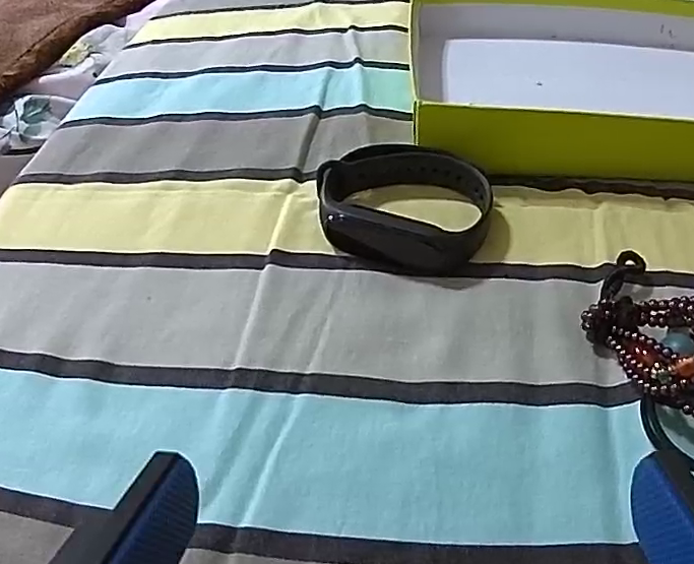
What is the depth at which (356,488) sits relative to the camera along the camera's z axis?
16.2 cm

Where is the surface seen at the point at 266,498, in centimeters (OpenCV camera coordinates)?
(-2.2, 5.8, 16.1)

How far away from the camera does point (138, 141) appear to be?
29.6 cm

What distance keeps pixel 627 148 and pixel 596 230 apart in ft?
0.130

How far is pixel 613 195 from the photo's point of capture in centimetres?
23.8

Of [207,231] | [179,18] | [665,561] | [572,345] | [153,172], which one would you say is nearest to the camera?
[665,561]

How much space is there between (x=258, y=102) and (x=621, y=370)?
0.731 feet

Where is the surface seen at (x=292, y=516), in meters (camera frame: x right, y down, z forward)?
(-0.015, 0.062, 0.157)

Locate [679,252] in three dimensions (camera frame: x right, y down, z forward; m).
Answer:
(0.125, -0.012, 0.213)

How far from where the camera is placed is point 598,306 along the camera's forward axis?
0.600 ft

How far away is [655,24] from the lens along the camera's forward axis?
32.8 centimetres

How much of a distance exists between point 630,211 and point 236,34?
0.275 metres

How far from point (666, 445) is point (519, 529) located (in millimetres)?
48

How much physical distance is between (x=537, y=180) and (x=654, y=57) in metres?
0.158

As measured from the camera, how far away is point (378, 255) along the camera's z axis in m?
0.220

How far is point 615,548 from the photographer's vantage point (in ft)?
0.460

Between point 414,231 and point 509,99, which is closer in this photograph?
point 414,231

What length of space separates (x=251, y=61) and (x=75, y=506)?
26.8 cm

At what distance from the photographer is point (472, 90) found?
30.0cm

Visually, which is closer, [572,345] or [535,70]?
[572,345]

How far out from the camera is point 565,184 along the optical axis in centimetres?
24.5

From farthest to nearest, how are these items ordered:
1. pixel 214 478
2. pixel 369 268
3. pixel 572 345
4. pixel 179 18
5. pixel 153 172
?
pixel 179 18, pixel 153 172, pixel 369 268, pixel 572 345, pixel 214 478
